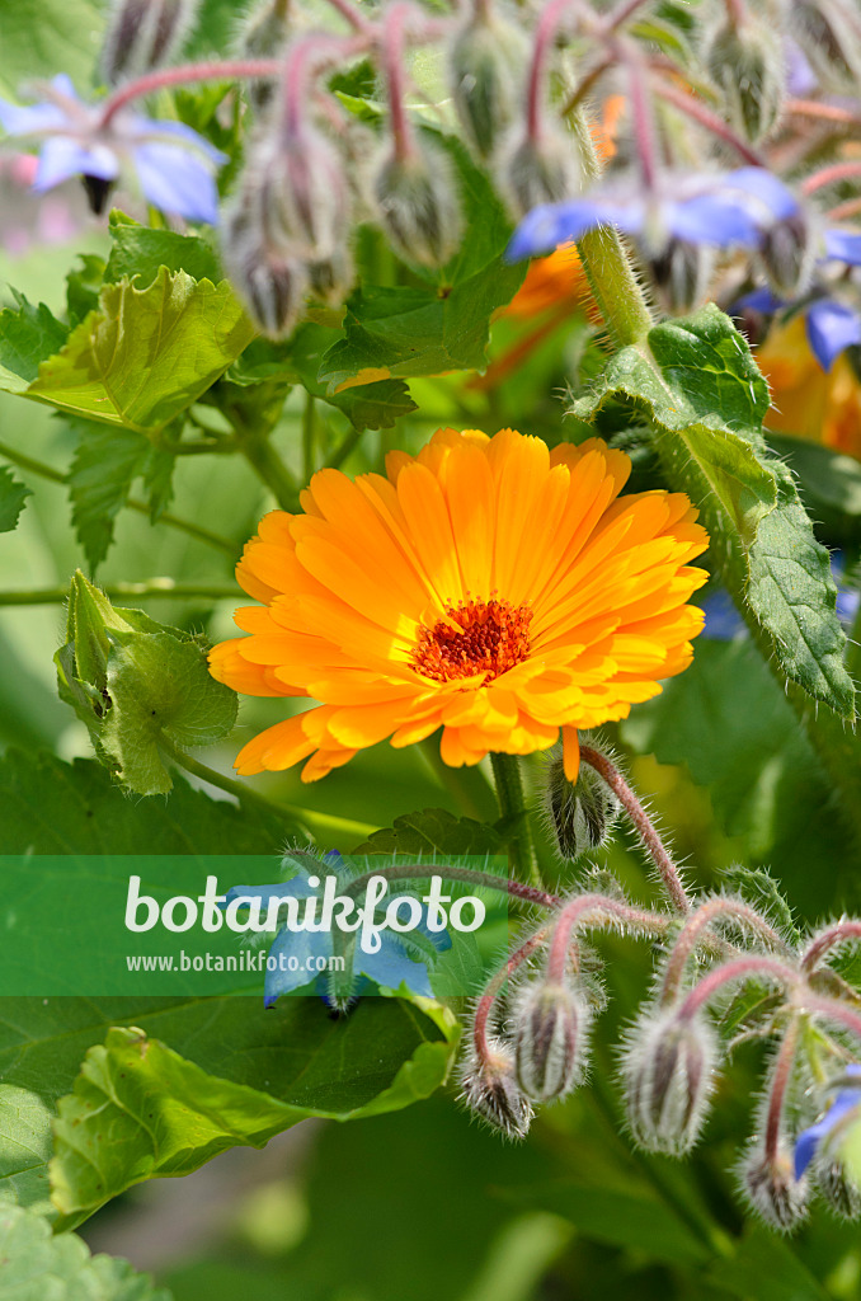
The blue flower bud seen at 668,1080 width?
The blue flower bud seen at 668,1080: about 0.4 inches.

What size is the blue flower bud seen at 668,1080 along its longest edge?
Best guess, 0.6 inches.

How much does the blue borage flower seen at 664,214 measure along its longest side?
It's about 1.1 inches long.

For a two-finger grasp, how wide is the hairy stem seen at 640,825?
Approximately 0.1 inches.

